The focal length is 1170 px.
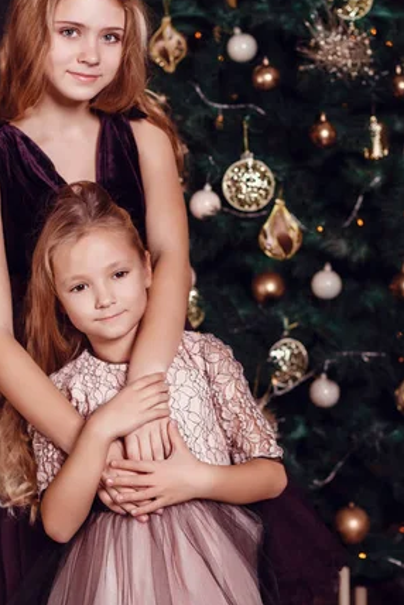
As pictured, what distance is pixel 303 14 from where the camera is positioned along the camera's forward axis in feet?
8.81

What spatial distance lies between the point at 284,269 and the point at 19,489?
120cm

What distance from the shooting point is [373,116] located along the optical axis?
2778 mm

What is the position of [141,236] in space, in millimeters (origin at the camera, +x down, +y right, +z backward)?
(-115, -105, -2045)

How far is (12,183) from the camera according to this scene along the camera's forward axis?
1873 millimetres

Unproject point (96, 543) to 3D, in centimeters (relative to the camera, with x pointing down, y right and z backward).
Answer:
(35, -15, -172)

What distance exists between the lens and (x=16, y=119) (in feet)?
6.31

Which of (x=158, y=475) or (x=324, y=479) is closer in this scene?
(x=158, y=475)

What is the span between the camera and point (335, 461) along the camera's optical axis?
2.97 m

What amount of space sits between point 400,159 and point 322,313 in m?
0.42

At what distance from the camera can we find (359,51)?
2.69m

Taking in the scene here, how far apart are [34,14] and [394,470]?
163cm

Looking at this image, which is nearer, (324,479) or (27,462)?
(27,462)

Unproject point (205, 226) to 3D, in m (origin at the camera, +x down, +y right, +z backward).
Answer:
(-0.18, 0.01, -2.80)

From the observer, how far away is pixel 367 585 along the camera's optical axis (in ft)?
10.7

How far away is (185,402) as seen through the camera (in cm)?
181

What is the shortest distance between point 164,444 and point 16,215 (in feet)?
1.56

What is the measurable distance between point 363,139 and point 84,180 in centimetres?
99

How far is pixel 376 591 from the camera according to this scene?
325 cm

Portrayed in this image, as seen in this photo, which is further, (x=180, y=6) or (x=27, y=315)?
(x=180, y=6)

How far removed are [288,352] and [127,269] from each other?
42.5 inches
